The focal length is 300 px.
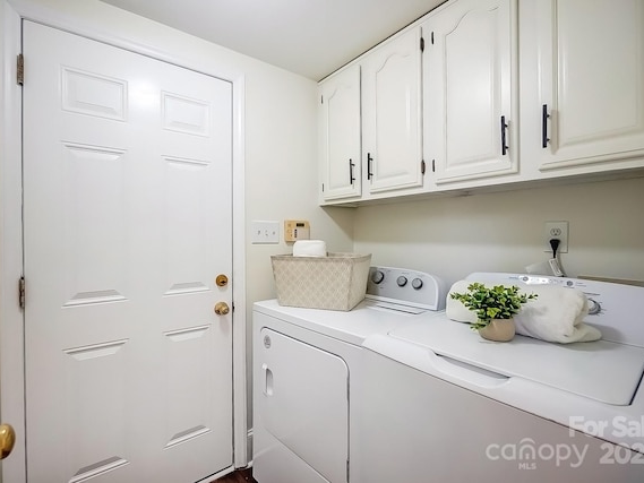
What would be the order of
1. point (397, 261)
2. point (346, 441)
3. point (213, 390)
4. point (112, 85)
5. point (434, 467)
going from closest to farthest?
1. point (434, 467)
2. point (346, 441)
3. point (112, 85)
4. point (213, 390)
5. point (397, 261)

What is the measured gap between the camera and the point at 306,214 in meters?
1.95

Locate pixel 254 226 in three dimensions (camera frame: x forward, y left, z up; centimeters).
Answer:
(173, 39, 8)

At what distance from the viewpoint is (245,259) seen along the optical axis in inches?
66.5

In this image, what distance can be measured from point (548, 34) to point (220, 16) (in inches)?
51.9

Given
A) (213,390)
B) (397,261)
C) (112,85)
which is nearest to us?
(112,85)

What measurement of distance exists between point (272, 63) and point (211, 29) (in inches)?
15.3

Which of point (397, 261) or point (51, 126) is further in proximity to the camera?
point (397, 261)

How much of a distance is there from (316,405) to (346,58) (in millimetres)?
1774

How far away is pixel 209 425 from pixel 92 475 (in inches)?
19.3

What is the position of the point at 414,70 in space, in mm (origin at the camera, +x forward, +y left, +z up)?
(1398, -429, 787)

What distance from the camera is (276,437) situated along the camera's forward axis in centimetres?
142

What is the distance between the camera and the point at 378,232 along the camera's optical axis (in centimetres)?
202

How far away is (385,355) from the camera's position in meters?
0.94

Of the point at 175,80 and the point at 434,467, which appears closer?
the point at 434,467

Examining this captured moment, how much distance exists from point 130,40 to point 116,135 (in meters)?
0.44

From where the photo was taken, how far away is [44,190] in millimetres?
1194

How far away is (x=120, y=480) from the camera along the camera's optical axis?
1.35 m

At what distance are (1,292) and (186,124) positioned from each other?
994mm

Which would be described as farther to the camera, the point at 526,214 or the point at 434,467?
the point at 526,214

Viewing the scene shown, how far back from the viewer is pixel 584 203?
1.23m

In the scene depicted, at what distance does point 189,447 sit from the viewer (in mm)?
1523

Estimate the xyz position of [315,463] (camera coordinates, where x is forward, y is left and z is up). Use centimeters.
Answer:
(123, 3, -90)
